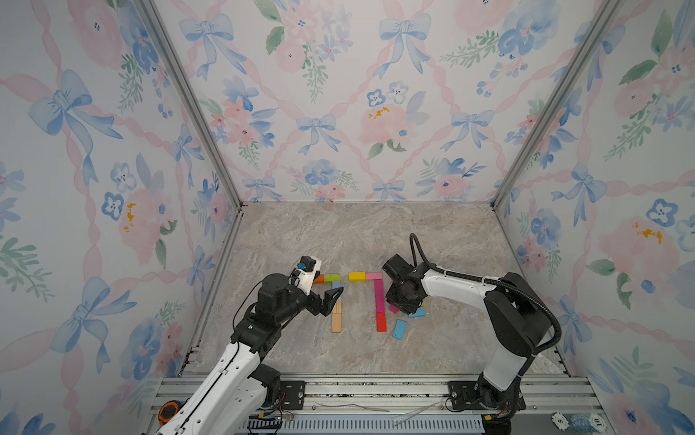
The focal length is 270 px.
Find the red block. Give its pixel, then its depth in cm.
(382, 325), 88.6 cm
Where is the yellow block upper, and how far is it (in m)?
(353, 276), 0.989 m
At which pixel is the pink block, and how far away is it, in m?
(370, 276), 0.991 m
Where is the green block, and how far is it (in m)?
(328, 278), 0.983 m
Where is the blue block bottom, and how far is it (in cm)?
(399, 332), 86.6 cm
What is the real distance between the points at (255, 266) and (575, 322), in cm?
108.2
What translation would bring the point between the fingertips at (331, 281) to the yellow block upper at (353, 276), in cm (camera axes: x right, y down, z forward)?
6.5, 2.4, 22.3
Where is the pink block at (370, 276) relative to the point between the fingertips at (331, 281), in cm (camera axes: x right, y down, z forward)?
12.7, 2.4, 22.5
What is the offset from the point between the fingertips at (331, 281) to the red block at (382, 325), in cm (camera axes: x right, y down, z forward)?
15.8, 16.5, 12.0
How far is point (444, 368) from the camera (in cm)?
81.0
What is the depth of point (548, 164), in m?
0.955
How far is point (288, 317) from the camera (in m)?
0.642
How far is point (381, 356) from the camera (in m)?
0.831
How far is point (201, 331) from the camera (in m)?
0.893
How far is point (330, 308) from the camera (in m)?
0.689
